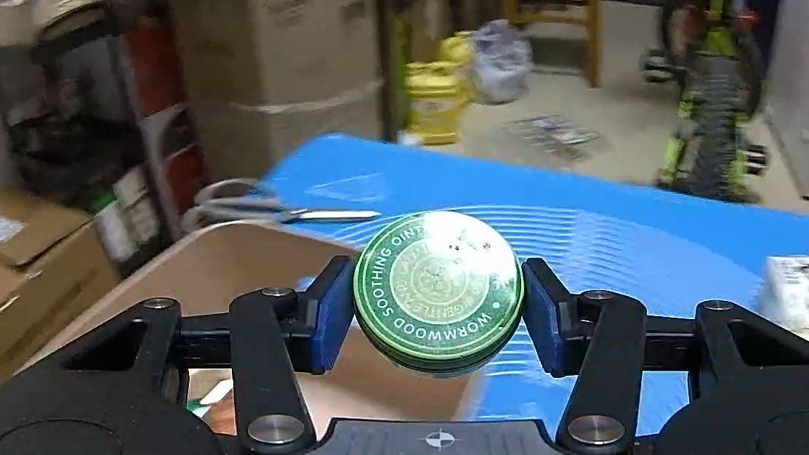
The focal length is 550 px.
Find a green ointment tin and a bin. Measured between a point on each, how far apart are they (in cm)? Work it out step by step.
Green ointment tin: at (440, 294), depth ~ 11.5 cm
Bin: at (210, 278), depth ~ 32.0 cm
Gap across the image ~ 15.6 cm
Depth gap = 32.0 - 11.5 = 20.5 cm
Total distance = sqrt(gap across the image**2 + depth gap**2) = sqrt(15.6**2 + 20.5**2) = 25.8 cm
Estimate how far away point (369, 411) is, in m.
0.32
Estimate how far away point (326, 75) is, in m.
1.12
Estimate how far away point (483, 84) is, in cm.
178.8
